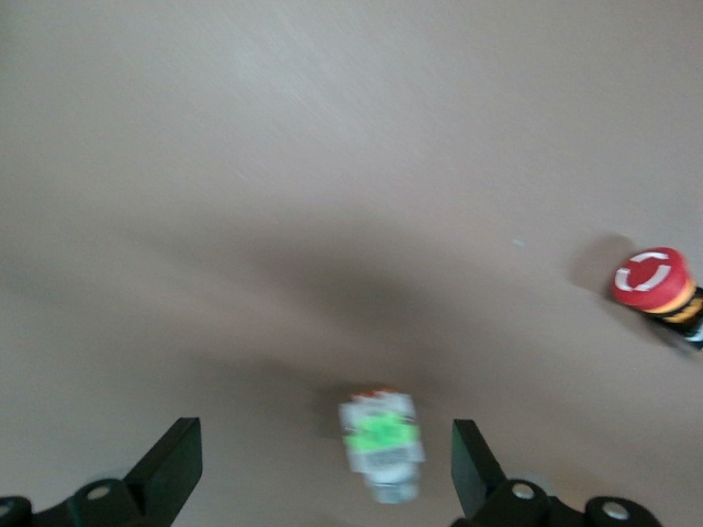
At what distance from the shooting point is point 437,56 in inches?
8.52

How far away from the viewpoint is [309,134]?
0.223 meters

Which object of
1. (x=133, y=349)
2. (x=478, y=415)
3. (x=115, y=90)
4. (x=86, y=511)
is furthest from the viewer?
(x=478, y=415)

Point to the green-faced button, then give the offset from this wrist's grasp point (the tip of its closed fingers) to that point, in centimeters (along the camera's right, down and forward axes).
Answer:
(379, 444), offset (2.5, 4.1, 8.5)

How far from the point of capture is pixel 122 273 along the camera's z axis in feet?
0.779

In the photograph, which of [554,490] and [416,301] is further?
[554,490]

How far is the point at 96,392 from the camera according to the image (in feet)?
0.835

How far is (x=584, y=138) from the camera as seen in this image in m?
0.230

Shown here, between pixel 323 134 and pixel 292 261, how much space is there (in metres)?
0.071

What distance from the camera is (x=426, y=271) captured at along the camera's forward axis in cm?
24.4

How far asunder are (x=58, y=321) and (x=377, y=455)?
0.200 meters

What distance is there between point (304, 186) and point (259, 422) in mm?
148

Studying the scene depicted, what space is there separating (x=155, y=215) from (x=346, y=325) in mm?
122

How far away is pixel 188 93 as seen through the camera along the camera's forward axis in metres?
0.216

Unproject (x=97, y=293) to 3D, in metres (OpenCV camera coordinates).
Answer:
(-0.146, 0.014, 0.240)

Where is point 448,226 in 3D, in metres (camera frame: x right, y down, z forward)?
(0.052, -0.023, 0.238)

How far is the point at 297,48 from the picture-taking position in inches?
8.38

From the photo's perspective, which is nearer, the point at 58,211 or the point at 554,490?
the point at 58,211
